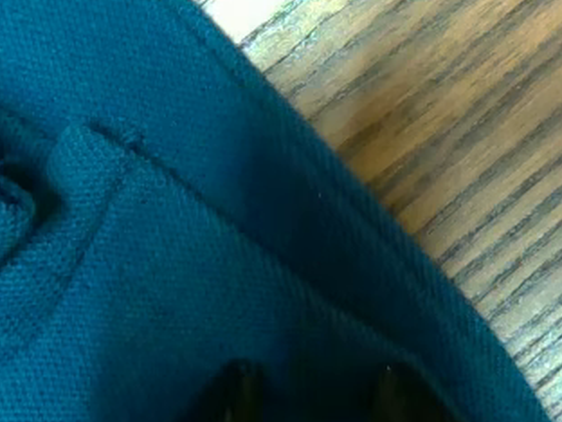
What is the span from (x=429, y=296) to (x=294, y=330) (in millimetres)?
23

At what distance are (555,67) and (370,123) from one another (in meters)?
0.030

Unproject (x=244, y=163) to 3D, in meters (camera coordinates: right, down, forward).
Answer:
(-0.006, -0.008, 0.093)

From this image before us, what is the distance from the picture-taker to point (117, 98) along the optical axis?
0.300 ft

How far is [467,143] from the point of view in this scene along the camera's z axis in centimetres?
9.2

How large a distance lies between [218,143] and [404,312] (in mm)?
40

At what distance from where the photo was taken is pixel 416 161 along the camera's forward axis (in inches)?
3.66

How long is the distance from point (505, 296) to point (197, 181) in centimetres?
5.4

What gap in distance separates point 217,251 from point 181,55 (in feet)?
0.102

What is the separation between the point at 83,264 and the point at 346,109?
48mm

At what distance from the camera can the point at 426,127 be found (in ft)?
0.301

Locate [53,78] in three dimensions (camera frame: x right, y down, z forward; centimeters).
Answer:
(-3.5, -2.1, 9.1)

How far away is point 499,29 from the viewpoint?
8.8 cm

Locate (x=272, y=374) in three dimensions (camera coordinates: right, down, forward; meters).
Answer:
(-0.001, 0.026, 0.095)

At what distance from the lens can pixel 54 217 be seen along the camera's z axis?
0.301ft

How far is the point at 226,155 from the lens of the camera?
0.093 m

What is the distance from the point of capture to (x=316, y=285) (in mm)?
95

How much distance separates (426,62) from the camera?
0.294ft
